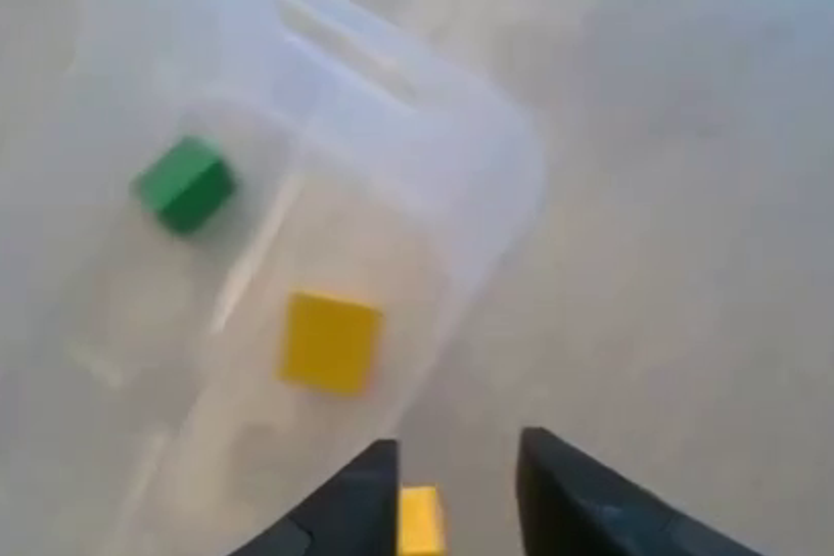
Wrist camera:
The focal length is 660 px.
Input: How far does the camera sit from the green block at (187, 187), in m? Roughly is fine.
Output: around 0.23 m
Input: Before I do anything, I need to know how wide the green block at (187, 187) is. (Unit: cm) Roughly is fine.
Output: around 3 cm
